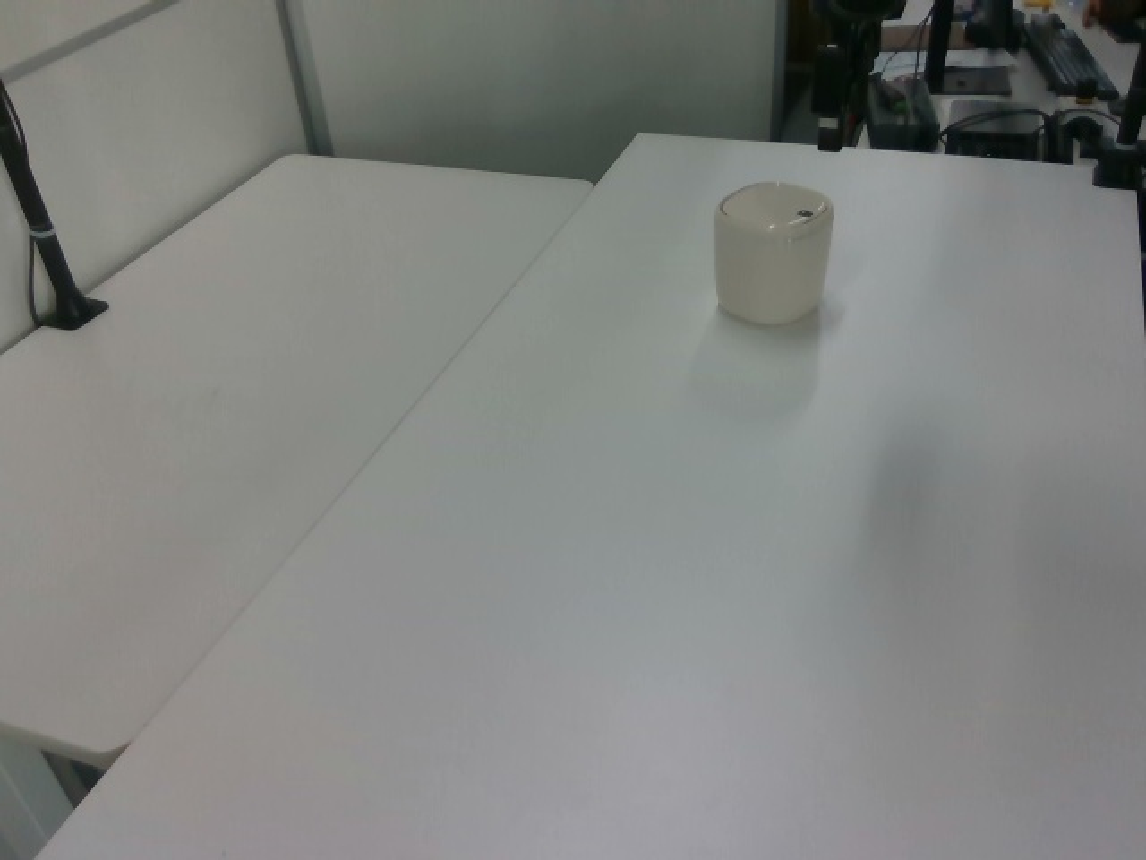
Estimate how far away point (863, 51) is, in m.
0.967
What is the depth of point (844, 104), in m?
0.971
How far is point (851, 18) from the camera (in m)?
0.940
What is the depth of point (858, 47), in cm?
96.9
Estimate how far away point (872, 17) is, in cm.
93.9
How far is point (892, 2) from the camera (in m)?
0.942
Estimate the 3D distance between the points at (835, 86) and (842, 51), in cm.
3.0
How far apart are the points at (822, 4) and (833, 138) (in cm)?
11.5
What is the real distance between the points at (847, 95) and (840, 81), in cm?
3.3
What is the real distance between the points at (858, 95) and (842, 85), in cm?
12.8
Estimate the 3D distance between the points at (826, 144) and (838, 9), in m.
0.116
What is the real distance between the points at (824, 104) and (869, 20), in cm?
7.7
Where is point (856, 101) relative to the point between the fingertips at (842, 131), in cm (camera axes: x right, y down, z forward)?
1.9, -3.6, 2.2
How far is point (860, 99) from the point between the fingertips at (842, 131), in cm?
4.7
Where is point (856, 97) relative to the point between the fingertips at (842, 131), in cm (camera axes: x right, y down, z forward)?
1.9, -3.8, 2.0
